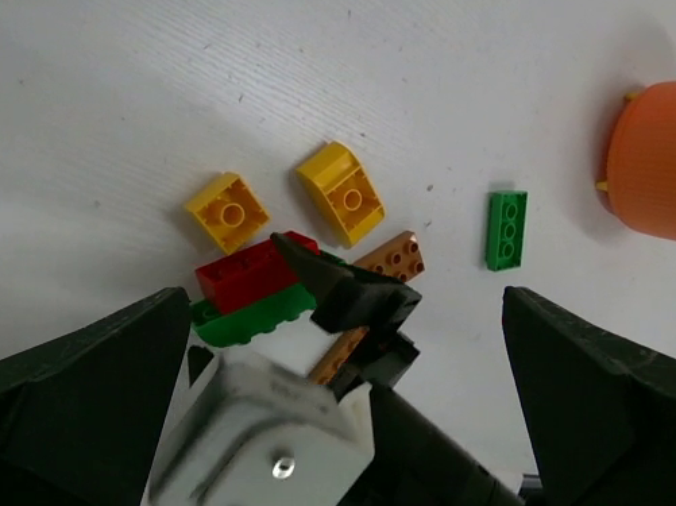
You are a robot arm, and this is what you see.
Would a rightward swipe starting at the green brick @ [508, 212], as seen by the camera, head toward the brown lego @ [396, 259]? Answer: no
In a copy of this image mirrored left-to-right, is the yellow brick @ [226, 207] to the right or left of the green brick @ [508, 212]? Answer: right
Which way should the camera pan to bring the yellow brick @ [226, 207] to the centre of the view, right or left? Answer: left
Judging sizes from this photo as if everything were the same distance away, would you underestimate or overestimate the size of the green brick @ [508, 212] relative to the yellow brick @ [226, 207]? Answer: underestimate
